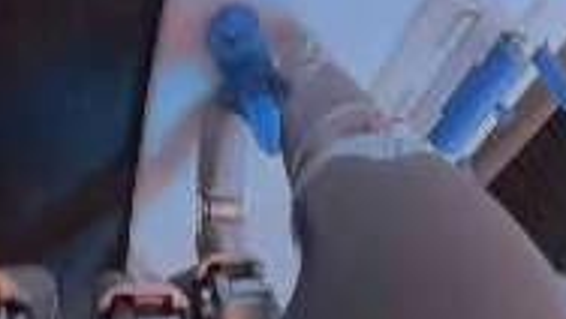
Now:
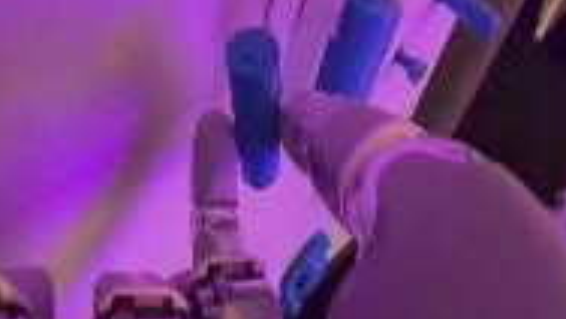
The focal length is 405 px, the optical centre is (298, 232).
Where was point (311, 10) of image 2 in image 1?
[472, 37]
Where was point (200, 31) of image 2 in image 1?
[397, 18]
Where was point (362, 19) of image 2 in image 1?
[503, 62]
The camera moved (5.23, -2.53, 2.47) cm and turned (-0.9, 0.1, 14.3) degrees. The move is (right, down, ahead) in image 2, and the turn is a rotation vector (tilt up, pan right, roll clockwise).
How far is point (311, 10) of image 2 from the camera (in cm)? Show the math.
In image 1: (472, 37)
Lens distortion: too large to triangulate
Depth ≈ 13.7 cm
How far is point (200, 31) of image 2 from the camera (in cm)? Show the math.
In image 1: (397, 18)
Lens distortion: too large to triangulate
Depth ≈ 12.3 cm
